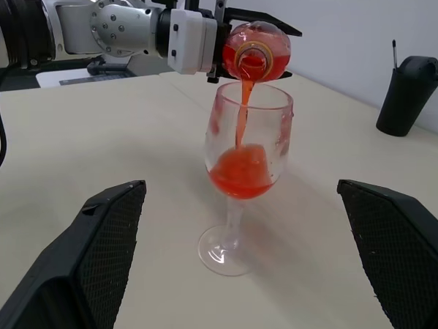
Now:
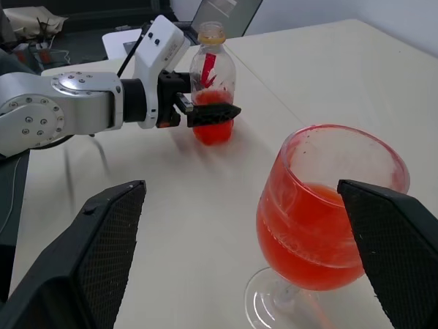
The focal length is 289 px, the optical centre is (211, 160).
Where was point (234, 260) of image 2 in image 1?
[186, 222]
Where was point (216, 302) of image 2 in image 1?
[176, 252]
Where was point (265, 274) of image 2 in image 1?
[212, 228]
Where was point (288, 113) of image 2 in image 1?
hidden
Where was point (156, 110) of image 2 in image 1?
moved
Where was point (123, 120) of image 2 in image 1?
moved
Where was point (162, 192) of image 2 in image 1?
hidden
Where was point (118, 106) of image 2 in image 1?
moved
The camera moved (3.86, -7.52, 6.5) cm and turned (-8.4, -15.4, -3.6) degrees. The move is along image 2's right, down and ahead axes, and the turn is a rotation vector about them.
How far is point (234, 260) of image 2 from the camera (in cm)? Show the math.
Match in image 1: (186, 222)
Lens distortion: small
Without the rotation = (186, 222) rotated by (8.4, 15.4, 3.6) degrees = (262, 180)
Shift in y = 180 - 260 = -80 px
Pixels from centre = 180 - 160 = 20 px
Depth = (focal length · move down - pixels from centre · move ahead) / shift = (289 · (-7.52) - 20 · 6.5) / (-80) = (-2173.28 - 130) / (-80) = -2303.28 / (-80) = 28.8 cm
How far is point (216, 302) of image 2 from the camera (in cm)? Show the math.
Match in image 1: (176, 252)
Lens distortion: small
Without the rotation = (176, 252) rotated by (8.4, 15.4, 3.6) degrees = (250, 207)
Shift in y = 207 - 302 = -95 px
Pixels from centre = 207 - 160 = 47 px
Depth = (focal length · move down - pixels from centre · move ahead) / shift = (289 · (-7.52) - 47 · 6.5) / (-95) = (-2173.28 - 305.5) / (-95) = -2478.78 / (-95) = 26.1 cm
